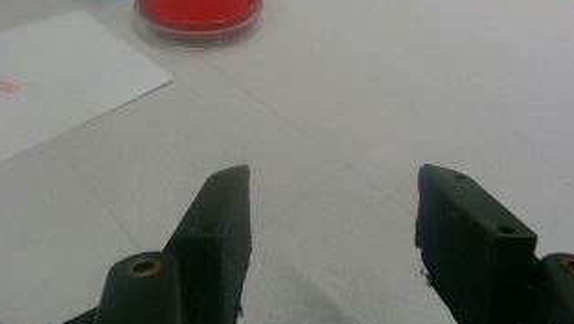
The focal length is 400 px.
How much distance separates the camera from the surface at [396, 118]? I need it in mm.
Along the camera's viewing axis, the surface at [396, 118] is 209 millimeters out.
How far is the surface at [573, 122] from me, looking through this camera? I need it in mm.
Looking through the camera, the surface at [573, 122] is about 214 millimeters away.
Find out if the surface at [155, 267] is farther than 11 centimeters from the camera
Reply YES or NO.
NO
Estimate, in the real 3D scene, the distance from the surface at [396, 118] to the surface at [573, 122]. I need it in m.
In the real scene, the surface at [396, 118] and the surface at [573, 122] are separated by 0.10 meters, point to point.
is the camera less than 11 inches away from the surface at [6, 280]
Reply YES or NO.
YES
